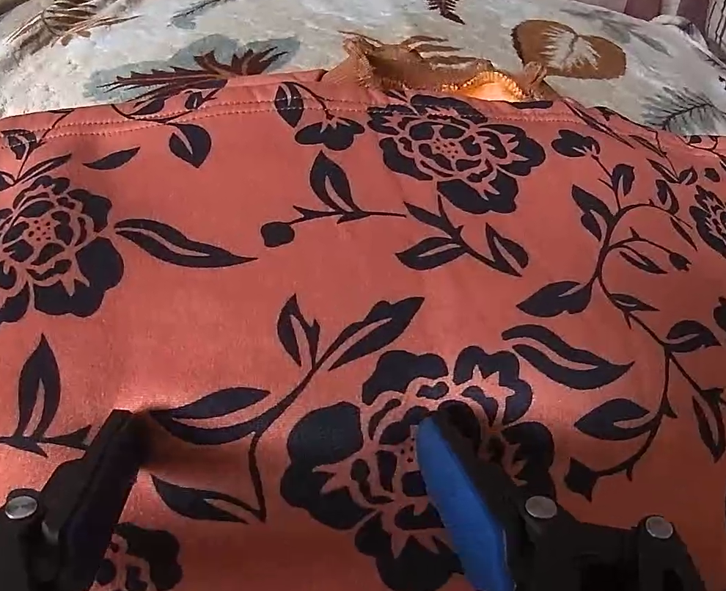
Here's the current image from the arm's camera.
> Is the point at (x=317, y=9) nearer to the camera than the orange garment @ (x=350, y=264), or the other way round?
Closer: the orange garment @ (x=350, y=264)
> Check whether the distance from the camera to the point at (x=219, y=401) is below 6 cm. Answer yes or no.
no
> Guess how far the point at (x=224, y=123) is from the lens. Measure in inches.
Close to 7.1 in.
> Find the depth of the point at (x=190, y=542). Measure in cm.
Its depth is about 9.1 cm.
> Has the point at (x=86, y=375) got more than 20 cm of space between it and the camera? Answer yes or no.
no
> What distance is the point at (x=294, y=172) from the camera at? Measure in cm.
Roughly 16.7 cm.
